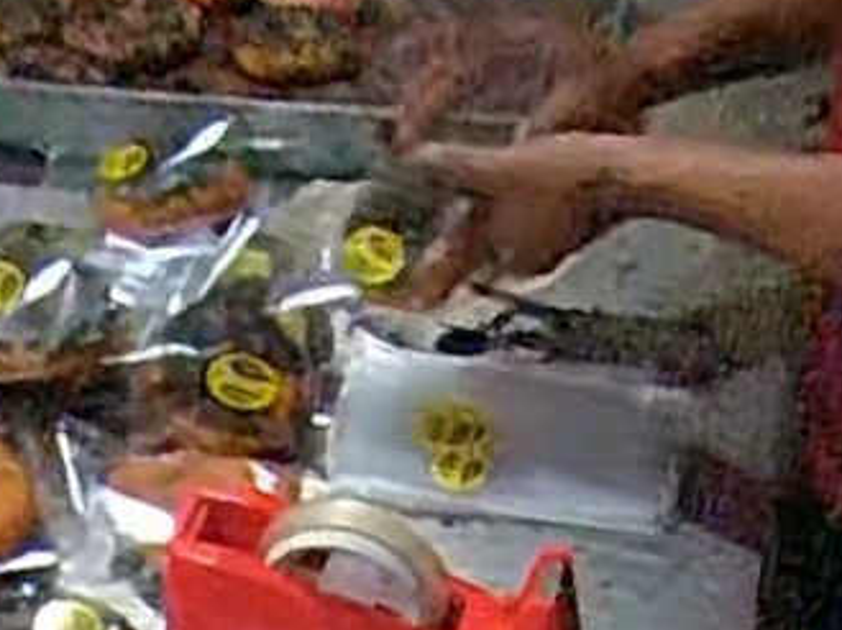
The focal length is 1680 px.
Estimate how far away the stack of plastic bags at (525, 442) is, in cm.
99.3
